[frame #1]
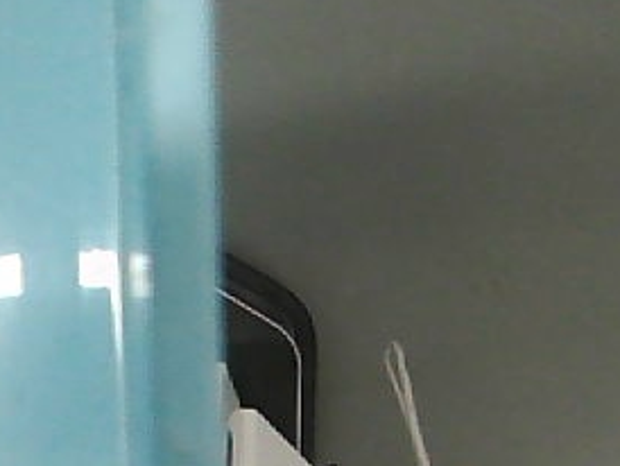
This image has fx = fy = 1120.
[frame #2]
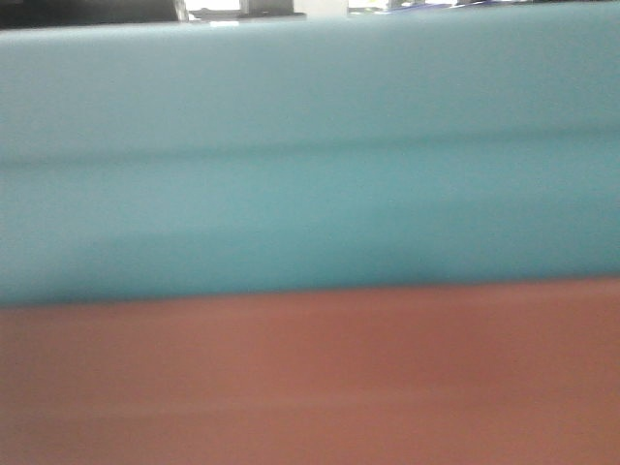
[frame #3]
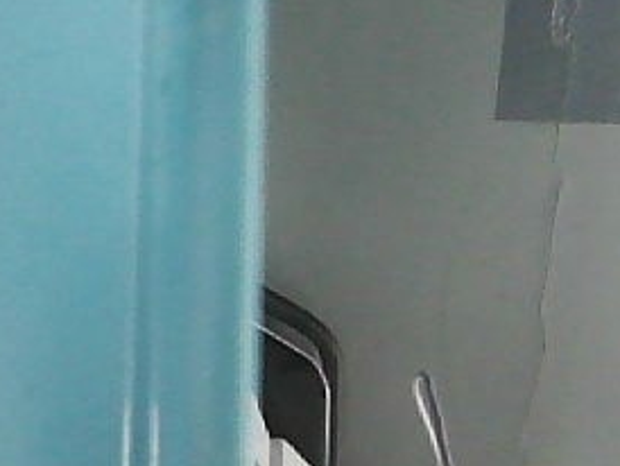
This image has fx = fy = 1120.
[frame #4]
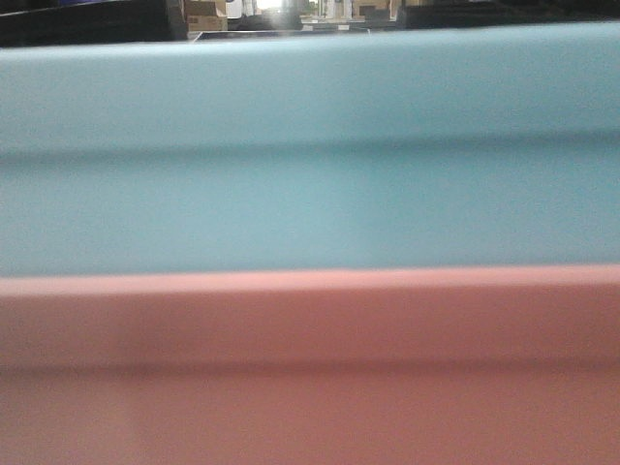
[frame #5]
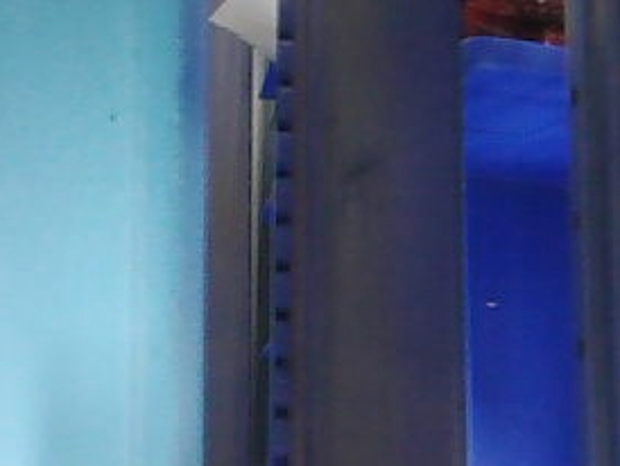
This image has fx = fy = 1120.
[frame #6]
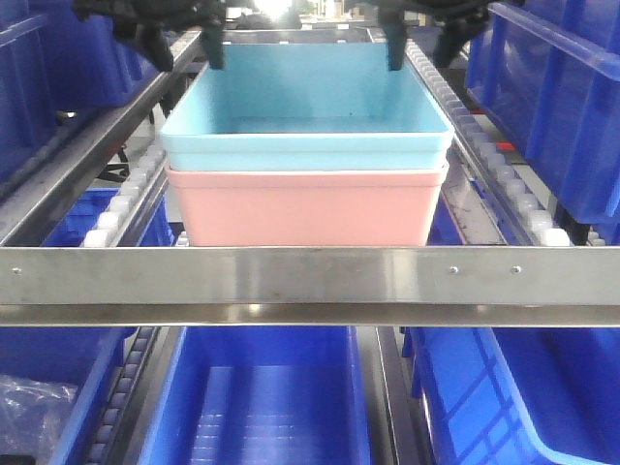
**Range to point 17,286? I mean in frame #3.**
162mm.

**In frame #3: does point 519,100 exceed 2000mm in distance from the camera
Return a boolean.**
False

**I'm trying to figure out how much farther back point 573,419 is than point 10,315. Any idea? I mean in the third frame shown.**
904mm.

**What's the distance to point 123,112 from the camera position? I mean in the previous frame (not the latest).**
258mm.

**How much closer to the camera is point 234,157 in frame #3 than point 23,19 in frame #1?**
32mm.

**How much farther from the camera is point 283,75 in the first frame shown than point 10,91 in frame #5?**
845mm.

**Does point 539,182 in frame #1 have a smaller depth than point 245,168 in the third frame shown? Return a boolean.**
False

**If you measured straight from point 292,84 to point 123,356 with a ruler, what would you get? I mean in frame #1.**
919mm.

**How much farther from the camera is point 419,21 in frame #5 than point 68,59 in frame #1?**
96mm.

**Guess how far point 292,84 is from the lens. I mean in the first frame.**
1085mm.

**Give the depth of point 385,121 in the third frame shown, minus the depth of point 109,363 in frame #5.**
783mm.

